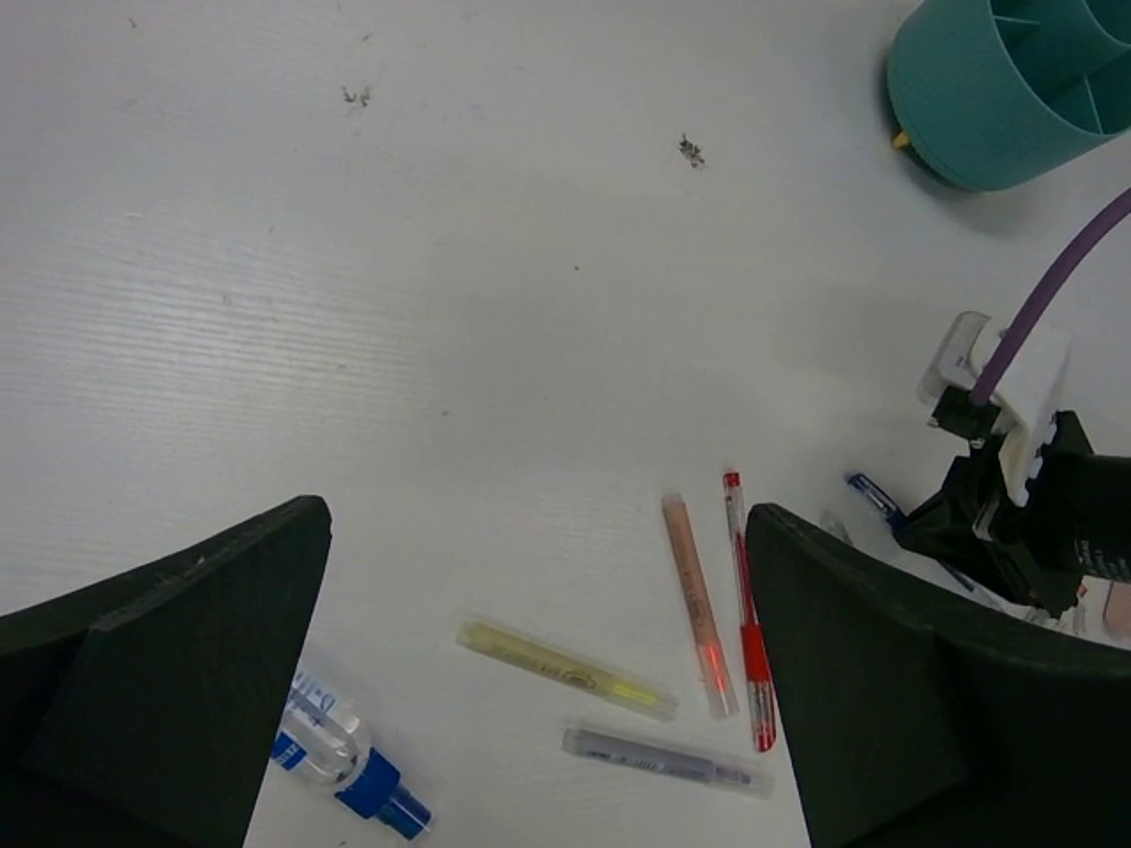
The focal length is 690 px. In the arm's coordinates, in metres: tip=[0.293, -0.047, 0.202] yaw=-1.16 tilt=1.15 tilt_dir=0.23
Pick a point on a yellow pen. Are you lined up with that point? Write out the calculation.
Yellow pen: at (481, 636)
Going straight down, the gripper lands at: (395, 557)
Error right in the image ≈ 0.041 m
Error up in the image ≈ -0.035 m
Image right, in the arm's axes = (cos(yaw), sin(yaw)) = (cos(-1.16), sin(-1.16)) = (0.399, -0.917)
Image up, in the arm's axes = (-sin(yaw), cos(yaw)) = (0.917, 0.399)
Move = error right × image right + error up × image up = 0.041 × (0.399, -0.917) + (-0.035) × (0.917, 0.399) = (-0.016, -0.052) m
New position = tip + move = (0.293, -0.047) + (-0.016, -0.052) = (0.277, -0.099) m
Distance to move = √((-0.016)² + (-0.052)²) = 0.054 m
Lined up (within 0.02 m)? 0.054 ≥ 0.02, so no
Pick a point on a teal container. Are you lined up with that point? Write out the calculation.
Teal container: at (1008, 89)
Going straight down, the gripper lands at: (395, 557)
Error right in the image ≈ 0.326 m
Error up in the image ≈ 0.279 m
Image right, in the arm's axes = (cos(yaw), sin(yaw)) = (cos(-1.16), sin(-1.16)) = (0.399, -0.917)
Image up, in the arm's axes = (-sin(yaw), cos(yaw)) = (0.917, 0.399)
Move = error right × image right + error up × image up = 0.326 × (0.399, -0.917) + 0.279 × (0.917, 0.399) = (0.386, -0.188) m
New position = tip + move = (0.293, -0.047) + (0.386, -0.188) = (0.679, -0.235) m
Distance to move = √(0.386² + (-0.188)²) = 0.429 m
Lined up (within 0.02 m)? 0.429 ≥ 0.02, so no
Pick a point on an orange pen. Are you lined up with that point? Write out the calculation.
Orange pen: at (709, 645)
Going straight down, the gripper lands at: (395, 557)
Error right in the image ≈ 0.164 m
Error up in the image ≈ -0.041 m
Image right, in the arm's axes = (cos(yaw), sin(yaw)) = (cos(-1.16), sin(-1.16)) = (0.399, -0.917)
Image up, in the arm's axes = (-sin(yaw), cos(yaw)) = (0.917, 0.399)
Move = error right × image right + error up × image up = 0.164 × (0.399, -0.917) + (-0.041) × (0.917, 0.399) = (0.028, -0.167) m
New position = tip + move = (0.293, -0.047) + (0.028, -0.167) = (0.321, -0.214) m
Distance to move = √(0.028² + (-0.167)²) = 0.169 m
Lined up (within 0.02 m)? 0.169 ≥ 0.02, so no
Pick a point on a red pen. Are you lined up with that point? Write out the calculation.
Red pen: at (760, 719)
Going straight down, the gripper lands at: (395, 557)
Error right in the image ≈ 0.198 m
Error up in the image ≈ -0.081 m
Image right, in the arm's axes = (cos(yaw), sin(yaw)) = (cos(-1.16), sin(-1.16)) = (0.399, -0.917)
Image up, in the arm's axes = (-sin(yaw), cos(yaw)) = (0.917, 0.399)
Move = error right × image right + error up × image up = 0.198 × (0.399, -0.917) + (-0.081) × (0.917, 0.399) = (0.005, -0.214) m
New position = tip + move = (0.293, -0.047) + (0.005, -0.214) = (0.298, -0.261) m
Distance to move = √(0.005² + (-0.214)²) = 0.214 m
Lined up (within 0.02 m)? 0.214 ≥ 0.02, so no
